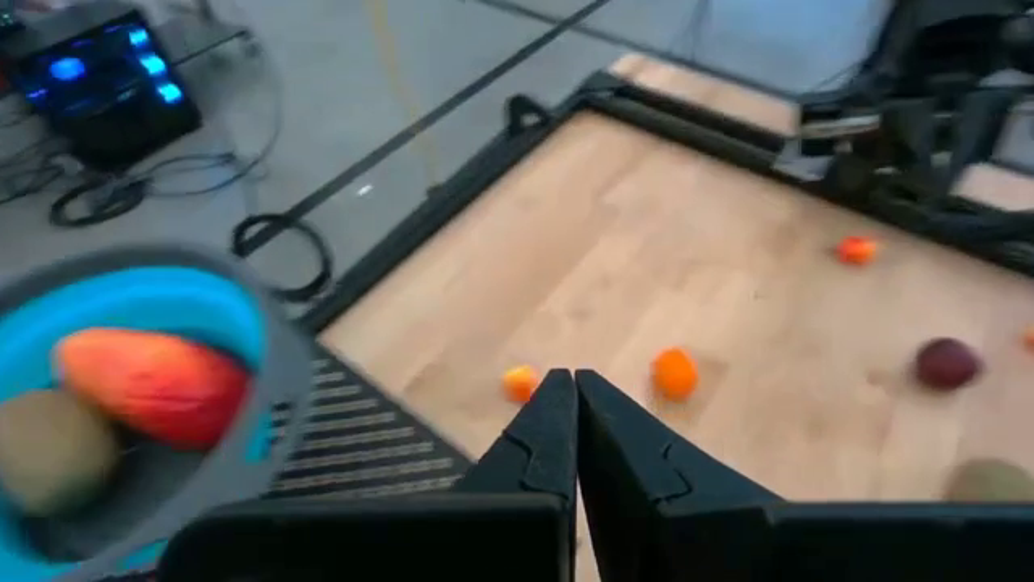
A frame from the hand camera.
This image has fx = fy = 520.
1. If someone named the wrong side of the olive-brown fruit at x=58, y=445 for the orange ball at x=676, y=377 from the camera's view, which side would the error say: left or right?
left
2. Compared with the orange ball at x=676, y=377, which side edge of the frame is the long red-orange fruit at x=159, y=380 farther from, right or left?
right
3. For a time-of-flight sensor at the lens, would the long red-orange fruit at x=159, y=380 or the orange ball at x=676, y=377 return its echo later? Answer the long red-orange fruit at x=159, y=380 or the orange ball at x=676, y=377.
the orange ball
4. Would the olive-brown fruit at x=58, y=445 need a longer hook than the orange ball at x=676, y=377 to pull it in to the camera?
no
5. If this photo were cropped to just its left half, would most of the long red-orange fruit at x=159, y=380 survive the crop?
yes
